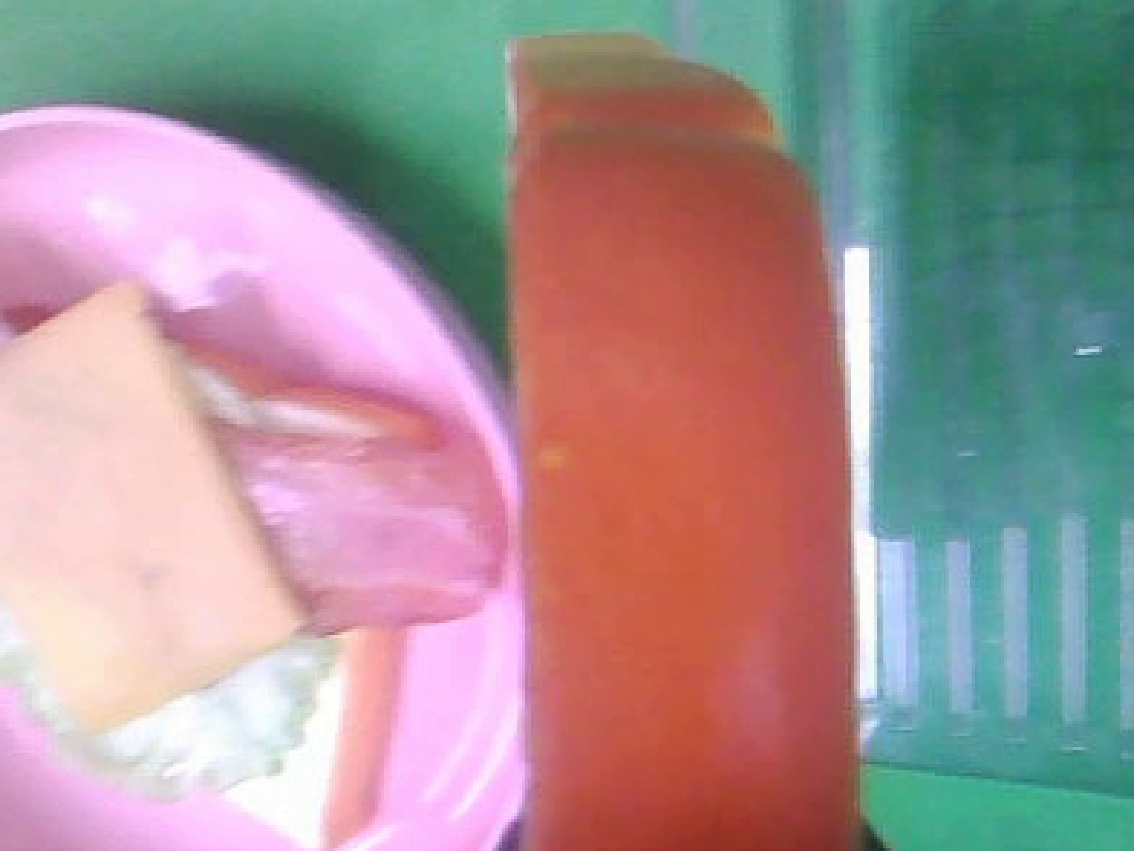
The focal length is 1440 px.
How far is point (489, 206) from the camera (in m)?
0.314
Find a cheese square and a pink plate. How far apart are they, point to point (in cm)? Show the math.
Cheese square: at (102, 514), depth ≈ 32.5 cm
Pink plate: at (59, 203), depth ≈ 34.1 cm
Offset across the image ≈ 7.5 cm
Depth offset = 34.1 − 32.5 = 1.6 cm
Distance = √(offset across the image² + depth offset²) = √(7.5² + 1.6²) = 7.7 cm
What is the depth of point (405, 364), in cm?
32.1
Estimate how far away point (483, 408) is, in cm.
29.0
